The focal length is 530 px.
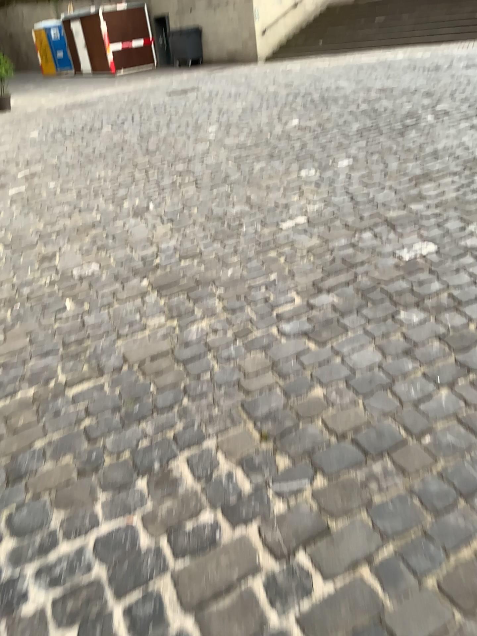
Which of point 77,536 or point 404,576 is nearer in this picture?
point 404,576

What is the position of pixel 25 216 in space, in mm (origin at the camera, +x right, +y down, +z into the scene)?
(-1890, -881, 4676)

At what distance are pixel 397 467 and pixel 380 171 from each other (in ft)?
10.5

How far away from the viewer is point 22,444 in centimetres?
208

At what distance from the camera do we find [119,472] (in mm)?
1876

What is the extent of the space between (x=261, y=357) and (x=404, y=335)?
629 mm

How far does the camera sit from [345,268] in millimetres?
2916

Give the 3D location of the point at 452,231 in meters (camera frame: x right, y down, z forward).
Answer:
(1.25, -0.50, 3.13)

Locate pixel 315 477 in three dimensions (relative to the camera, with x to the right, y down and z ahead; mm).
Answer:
(246, 519, 1714)

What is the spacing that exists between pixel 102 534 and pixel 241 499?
1.49ft

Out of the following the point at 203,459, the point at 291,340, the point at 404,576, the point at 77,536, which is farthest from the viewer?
the point at 291,340

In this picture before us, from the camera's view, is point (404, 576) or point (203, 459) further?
point (203, 459)

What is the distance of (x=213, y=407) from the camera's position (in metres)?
2.09

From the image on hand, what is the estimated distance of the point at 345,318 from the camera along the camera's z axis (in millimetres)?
2480

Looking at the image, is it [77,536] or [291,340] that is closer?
[77,536]

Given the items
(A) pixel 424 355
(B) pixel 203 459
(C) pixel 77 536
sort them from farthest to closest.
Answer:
(A) pixel 424 355, (B) pixel 203 459, (C) pixel 77 536

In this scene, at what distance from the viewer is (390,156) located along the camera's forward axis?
4672 mm

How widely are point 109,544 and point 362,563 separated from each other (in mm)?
767

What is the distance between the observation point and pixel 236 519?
163cm

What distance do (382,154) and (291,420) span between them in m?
3.53

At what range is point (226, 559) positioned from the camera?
4.99ft

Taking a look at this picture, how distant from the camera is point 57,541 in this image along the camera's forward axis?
168 centimetres

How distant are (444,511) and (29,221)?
13.3 feet
